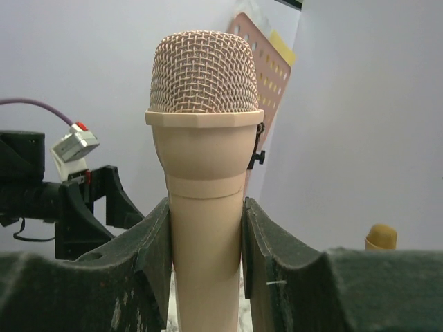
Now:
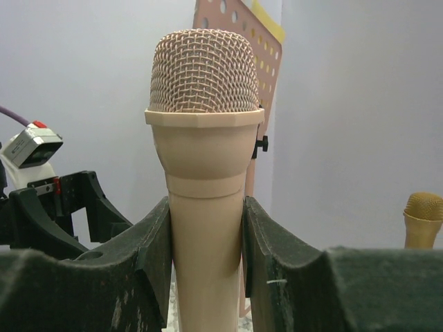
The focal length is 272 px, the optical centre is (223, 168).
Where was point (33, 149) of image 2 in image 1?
[79, 149]
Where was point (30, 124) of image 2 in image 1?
[74, 125]
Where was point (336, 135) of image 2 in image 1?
[326, 157]
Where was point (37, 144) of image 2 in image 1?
[83, 146]
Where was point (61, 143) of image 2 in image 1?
[98, 144]
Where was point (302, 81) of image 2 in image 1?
[304, 101]
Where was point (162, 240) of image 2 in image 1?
on the gripper
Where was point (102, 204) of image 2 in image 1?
[121, 196]
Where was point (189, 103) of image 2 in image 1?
moved
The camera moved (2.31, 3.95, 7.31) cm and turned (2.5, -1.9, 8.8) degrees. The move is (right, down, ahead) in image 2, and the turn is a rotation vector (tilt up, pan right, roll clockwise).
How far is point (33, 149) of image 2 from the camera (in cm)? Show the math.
In image 1: (79, 149)
Lens distortion: small
Without the rotation = (79, 149) rotated by (-2.5, 1.9, -8.8) degrees = (90, 182)
Parallax in x = 90 - 33 = 57 px
Pixels from centre = 90 - 223 = -133 px
Depth = (focal length * move right - pixels from centre * move ahead) / parallax = (272 * 2.31 - (-133) * 7.31) / 57 = (628.32 - (-972.23)) / 57 = 1600.55 / 57 = 28.1 cm
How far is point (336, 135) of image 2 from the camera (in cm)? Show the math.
In image 1: (326, 157)
Lens distortion: small
Without the rotation = (326, 157) rotated by (-2.5, 1.9, -8.8) degrees = (334, 152)
Parallax in y = 152 - 135 = 17 px
Pixels from centre = 152 - 168 = -16 px
Depth = (focal length * move down - pixels from centre * move ahead) / parallax = (272 * 3.95 - (-16) * 7.31) / 17 = (1074.4 - (-116.96)) / 17 = 1191.36 / 17 = 70.1 cm
